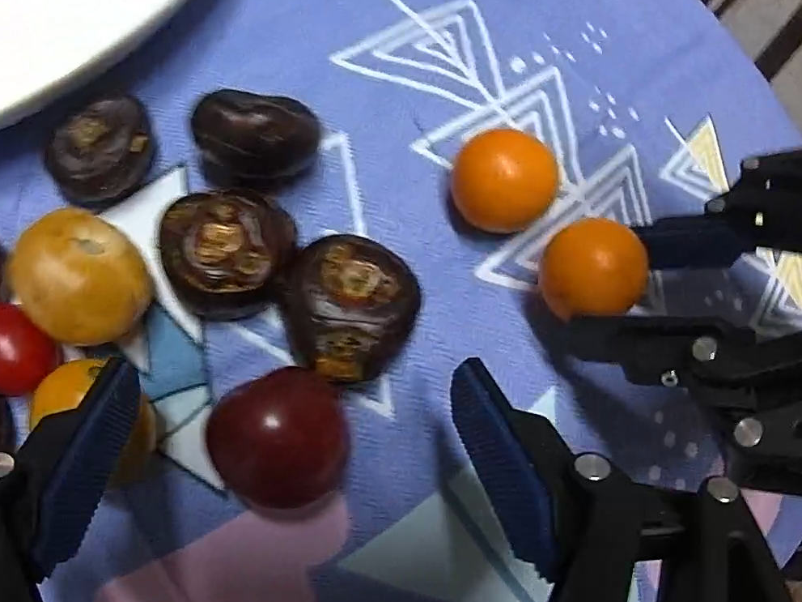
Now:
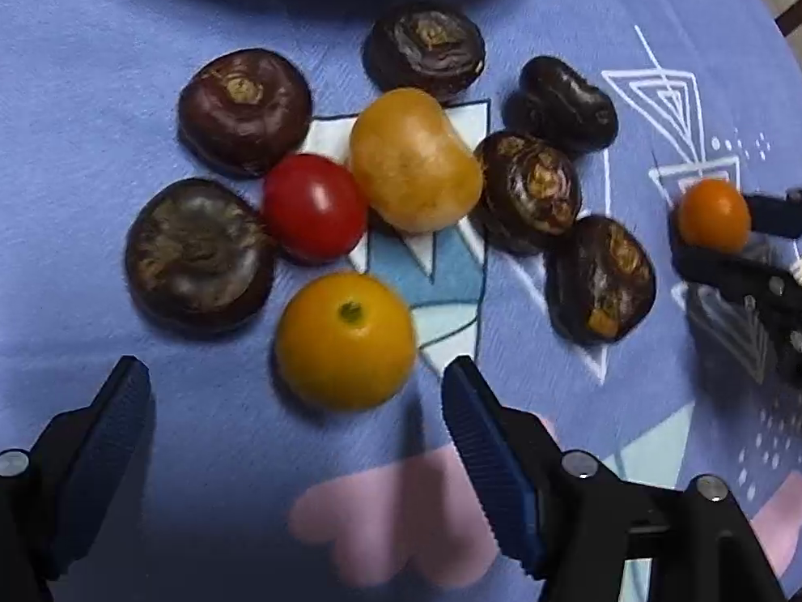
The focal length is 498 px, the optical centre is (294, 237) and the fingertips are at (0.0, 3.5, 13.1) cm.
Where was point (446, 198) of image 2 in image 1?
[83, 316]
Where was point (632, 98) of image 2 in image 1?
[379, 69]
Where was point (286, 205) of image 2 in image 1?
out of view
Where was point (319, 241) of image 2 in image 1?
[19, 381]
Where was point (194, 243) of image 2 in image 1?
out of view
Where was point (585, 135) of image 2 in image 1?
[274, 160]
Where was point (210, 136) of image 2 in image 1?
out of view
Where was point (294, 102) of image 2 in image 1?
out of view
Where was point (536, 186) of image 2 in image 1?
[208, 250]
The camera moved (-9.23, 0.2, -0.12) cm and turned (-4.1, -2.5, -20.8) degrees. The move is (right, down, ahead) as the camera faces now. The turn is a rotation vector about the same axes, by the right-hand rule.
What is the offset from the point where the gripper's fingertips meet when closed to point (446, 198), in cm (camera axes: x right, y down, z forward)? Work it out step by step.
In image 1: (83, 316)
Lens distortion: large, but it mostly cancels out here
With the camera's turn undone = (83, 316) rotated by (4.1, 2.5, 20.8) degrees = (101, 205)
Parallax in x = 101 - 446 = -345 px
Pixels from centre = 101 - 294 = -193 px
Depth = (focal length × move right - pixels from centre × move ahead) / parallax = (498 × (-9.23) - (-193) × (-0.12)) / (-345) = (-4596.54 - 23.16) / (-345) = -4619.7 / (-345) = 13.4 cm
Right of the camera = (x - centre x) × depth / focal length = (446 - 294) × 13.4 / 498 = 4.1 cm
Down from the camera = (y - centre y) × depth / focal length = (198 - 237) × 13.4 / 498 = -1.0 cm
From the fingertips = (right, down, depth) - fingertips = (4.1, -1.0, 13.4) - (0.0, 3.5, 13.1) = (4.1, -4.5, 0.3) cm
Between the fingers? no
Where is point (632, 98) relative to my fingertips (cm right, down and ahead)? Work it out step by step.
In image 1: (379, 69)
Lens distortion: too large to triangulate
Depth by eye ≈ 18.9 cm
Right of the camera ≈ 16.0 cm
Down from the camera ≈ -6.6 cm
From the fingertips = (right, down, depth) - fingertips = (16.0, -6.6, 18.9) - (0.0, 3.5, 13.1) = (16.0, -10.1, 5.8) cm
Between the fingers? no
